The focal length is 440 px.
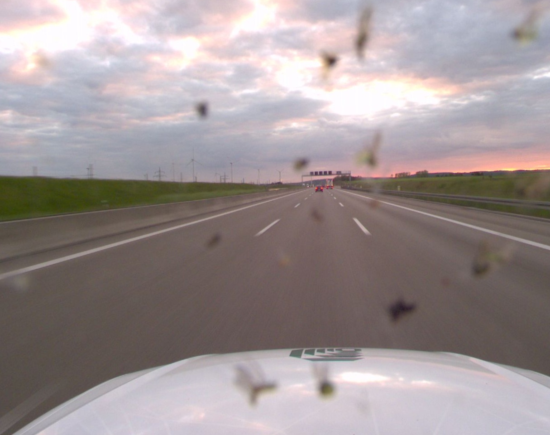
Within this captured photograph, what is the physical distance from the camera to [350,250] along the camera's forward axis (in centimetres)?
1011

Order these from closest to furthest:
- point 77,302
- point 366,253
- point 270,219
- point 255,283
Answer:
point 77,302 → point 255,283 → point 366,253 → point 270,219

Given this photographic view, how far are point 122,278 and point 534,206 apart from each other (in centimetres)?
1731

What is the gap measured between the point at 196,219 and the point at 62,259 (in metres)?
10.6

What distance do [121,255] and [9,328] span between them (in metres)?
5.21

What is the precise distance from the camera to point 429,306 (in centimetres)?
530

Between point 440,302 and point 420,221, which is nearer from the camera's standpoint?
point 440,302

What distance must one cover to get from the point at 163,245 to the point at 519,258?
853 centimetres

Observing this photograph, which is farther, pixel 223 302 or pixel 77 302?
pixel 77 302

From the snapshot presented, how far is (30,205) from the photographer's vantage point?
150ft

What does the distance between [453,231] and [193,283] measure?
913 centimetres

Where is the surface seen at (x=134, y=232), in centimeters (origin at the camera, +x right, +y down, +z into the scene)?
(-467, 46, 1562)

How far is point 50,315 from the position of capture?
5677 millimetres

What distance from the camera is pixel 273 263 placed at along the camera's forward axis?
28.5 ft

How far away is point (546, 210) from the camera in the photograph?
1749 centimetres

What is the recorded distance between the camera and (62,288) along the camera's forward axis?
717 cm

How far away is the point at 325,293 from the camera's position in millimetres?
6058

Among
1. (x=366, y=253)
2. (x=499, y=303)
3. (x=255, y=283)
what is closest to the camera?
(x=499, y=303)

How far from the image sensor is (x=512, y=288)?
5933mm

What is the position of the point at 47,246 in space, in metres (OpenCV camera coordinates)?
(-5.54, 0.66, 11.60)

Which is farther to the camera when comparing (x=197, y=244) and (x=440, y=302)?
(x=197, y=244)

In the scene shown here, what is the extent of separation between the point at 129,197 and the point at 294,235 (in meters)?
58.4

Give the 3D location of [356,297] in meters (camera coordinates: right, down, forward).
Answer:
(1.10, 1.04, 5.84)
